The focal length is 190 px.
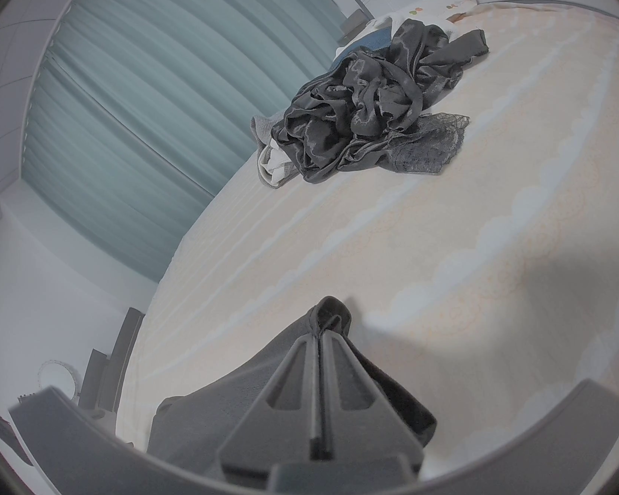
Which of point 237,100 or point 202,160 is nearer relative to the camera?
point 237,100

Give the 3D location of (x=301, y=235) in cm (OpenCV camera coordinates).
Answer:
(-0.8, -1.3, 19.8)

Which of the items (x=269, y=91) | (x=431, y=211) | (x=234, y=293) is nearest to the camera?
(x=431, y=211)

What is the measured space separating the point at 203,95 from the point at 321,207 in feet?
4.908

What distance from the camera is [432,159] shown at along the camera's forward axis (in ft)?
0.382

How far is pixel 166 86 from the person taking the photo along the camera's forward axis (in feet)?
2.921

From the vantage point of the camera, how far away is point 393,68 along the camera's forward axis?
6.80 inches

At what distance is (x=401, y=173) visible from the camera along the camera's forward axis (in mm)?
143

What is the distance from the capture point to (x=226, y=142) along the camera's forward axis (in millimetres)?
1268

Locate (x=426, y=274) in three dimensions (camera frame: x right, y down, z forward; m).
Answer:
(0.062, 0.015, 0.093)

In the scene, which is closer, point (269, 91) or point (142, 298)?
point (269, 91)

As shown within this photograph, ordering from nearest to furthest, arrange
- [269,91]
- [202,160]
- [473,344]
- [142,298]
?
[473,344] < [269,91] < [202,160] < [142,298]

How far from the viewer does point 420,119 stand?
13.9 cm

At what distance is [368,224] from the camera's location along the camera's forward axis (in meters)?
0.141

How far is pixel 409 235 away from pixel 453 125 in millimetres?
107

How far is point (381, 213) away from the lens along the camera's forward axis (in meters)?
0.137

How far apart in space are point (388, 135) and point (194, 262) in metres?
0.575

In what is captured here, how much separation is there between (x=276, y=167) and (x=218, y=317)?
24.3 centimetres

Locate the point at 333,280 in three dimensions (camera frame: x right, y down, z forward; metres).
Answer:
(0.017, 0.024, 0.137)

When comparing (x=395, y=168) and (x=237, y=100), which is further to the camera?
(x=237, y=100)

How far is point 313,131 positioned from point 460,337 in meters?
0.222

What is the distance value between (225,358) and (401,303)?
0.178m

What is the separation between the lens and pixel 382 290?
0.107m
